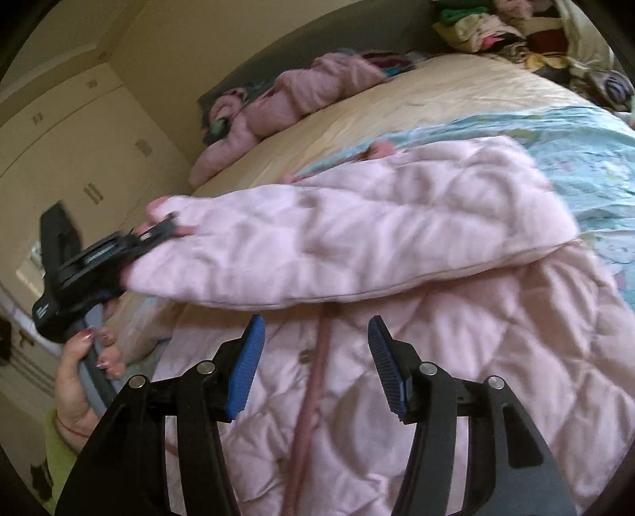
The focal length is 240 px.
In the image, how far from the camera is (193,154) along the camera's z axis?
2.388m

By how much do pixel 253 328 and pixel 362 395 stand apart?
0.320 feet

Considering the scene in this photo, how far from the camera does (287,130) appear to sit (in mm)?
1128

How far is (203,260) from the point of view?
208mm

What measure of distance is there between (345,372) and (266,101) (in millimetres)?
1425

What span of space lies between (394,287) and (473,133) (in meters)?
0.349

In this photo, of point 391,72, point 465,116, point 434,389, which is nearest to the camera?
point 434,389

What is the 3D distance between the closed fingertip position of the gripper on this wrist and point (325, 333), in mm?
83

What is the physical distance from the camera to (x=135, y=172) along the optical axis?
73.26 inches

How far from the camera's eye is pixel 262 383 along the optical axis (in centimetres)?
19.9

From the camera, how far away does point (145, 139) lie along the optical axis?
6.428 ft

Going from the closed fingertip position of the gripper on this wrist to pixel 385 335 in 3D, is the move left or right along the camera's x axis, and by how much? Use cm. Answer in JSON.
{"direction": "right", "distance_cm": 2.8}

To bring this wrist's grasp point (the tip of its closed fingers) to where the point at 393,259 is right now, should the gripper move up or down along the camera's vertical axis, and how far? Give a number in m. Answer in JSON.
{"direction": "up", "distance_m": 0.038}

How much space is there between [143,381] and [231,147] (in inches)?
58.71

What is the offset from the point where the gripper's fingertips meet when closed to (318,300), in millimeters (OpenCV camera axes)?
(1, -6, 59)

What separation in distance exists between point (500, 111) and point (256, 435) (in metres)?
0.666

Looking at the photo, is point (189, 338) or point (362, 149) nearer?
point (189, 338)

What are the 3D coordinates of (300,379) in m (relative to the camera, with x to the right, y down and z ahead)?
(-0.012, 0.098, 0.186)

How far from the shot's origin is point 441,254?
0.152m

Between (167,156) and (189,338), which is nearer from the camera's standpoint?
(189,338)

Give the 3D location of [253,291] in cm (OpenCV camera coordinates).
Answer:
(-4.9, 2.4, 19.1)

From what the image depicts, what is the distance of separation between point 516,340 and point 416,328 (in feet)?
0.253

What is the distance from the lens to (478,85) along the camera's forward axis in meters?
0.463

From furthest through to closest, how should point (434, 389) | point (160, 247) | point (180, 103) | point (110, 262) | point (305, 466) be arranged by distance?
1. point (180, 103)
2. point (160, 247)
3. point (110, 262)
4. point (305, 466)
5. point (434, 389)

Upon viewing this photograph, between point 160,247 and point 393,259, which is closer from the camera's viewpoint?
point 393,259

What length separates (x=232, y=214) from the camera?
0.234m

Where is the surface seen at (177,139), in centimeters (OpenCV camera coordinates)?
(-158.3, -140.2, 223.7)
